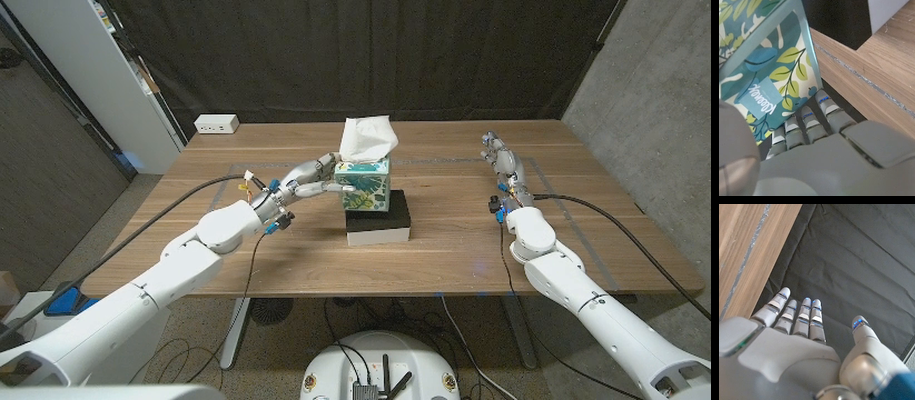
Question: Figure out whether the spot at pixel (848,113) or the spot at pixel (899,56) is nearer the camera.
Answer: The spot at pixel (899,56) is nearer the lens.

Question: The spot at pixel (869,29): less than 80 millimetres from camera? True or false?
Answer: False.

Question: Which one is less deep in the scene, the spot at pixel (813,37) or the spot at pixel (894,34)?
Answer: The spot at pixel (894,34) sits closer.

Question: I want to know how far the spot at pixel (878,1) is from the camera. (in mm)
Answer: Maybe 162 millimetres.

